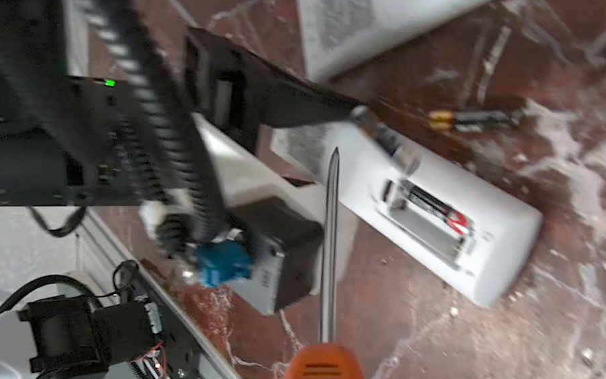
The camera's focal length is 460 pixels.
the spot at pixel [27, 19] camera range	0.15 m.
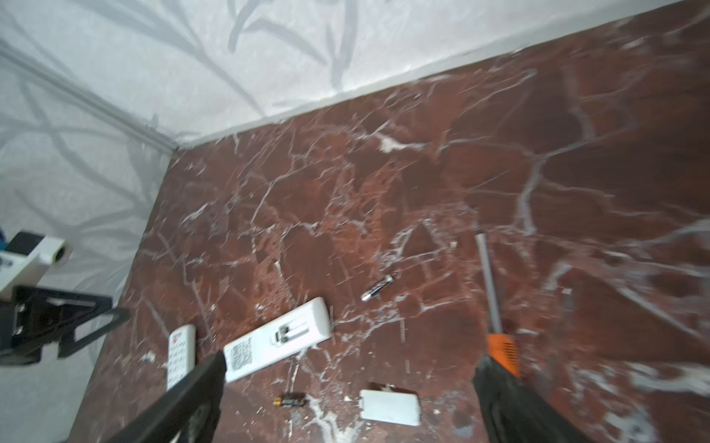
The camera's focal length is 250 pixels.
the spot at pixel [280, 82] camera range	0.49 m.
